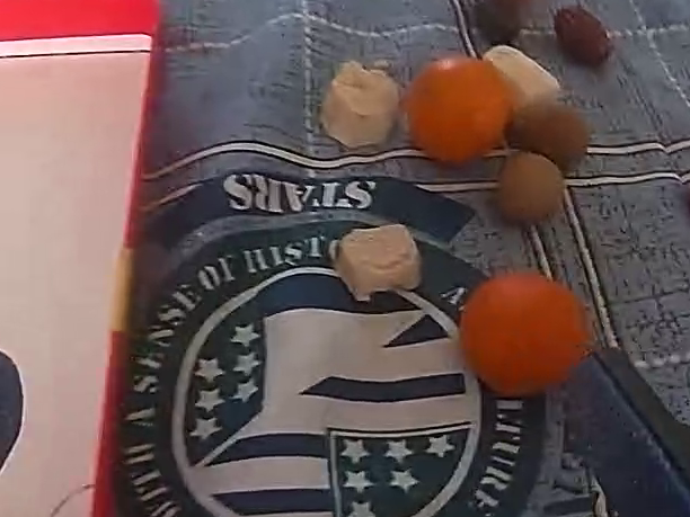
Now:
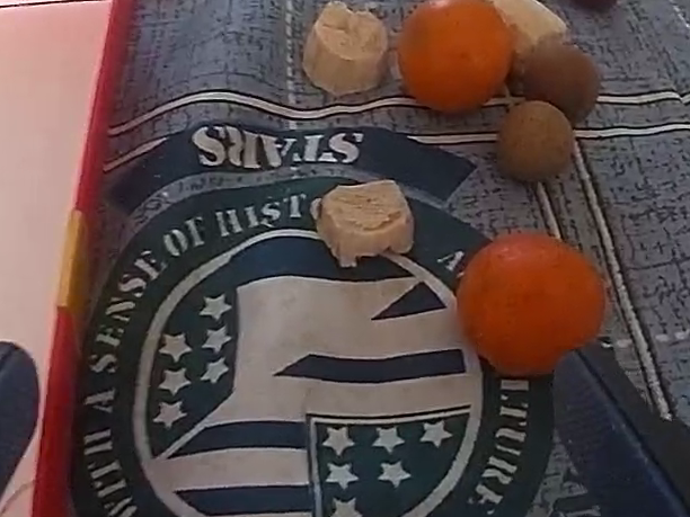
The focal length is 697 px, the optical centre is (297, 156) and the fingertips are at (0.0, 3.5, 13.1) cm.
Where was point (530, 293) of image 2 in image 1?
[523, 324]
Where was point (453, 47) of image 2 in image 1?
[456, 105]
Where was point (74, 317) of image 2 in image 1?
[122, 342]
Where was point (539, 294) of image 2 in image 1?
[532, 325]
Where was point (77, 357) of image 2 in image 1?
[122, 378]
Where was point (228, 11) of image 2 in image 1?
[252, 67]
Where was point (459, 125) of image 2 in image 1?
[461, 175]
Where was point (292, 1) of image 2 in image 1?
[311, 59]
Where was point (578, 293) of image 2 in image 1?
[567, 324]
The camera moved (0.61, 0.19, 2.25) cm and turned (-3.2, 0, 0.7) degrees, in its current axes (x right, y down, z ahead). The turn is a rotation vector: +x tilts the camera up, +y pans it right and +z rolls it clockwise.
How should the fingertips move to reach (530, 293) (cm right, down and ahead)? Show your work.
Match in image 1: (523, 324)
Lens distortion: too large to triangulate
Depth: about 13.7 cm
Right of the camera: about 4.8 cm
Down from the camera: about 2.8 cm
Offset = (right, down, depth) - fingertips = (4.8, 2.8, 13.7) - (0.0, 3.5, 13.1) = (4.8, -0.7, 0.6) cm
Between the fingers? maybe
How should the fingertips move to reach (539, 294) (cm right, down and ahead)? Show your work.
Match in image 1: (532, 325)
Lens distortion: too large to triangulate
Depth: about 13.7 cm
Right of the camera: about 5.0 cm
Down from the camera: about 2.9 cm
Offset = (right, down, depth) - fingertips = (5.0, 2.9, 13.7) - (0.0, 3.5, 13.1) = (5.0, -0.6, 0.6) cm
Between the fingers? no
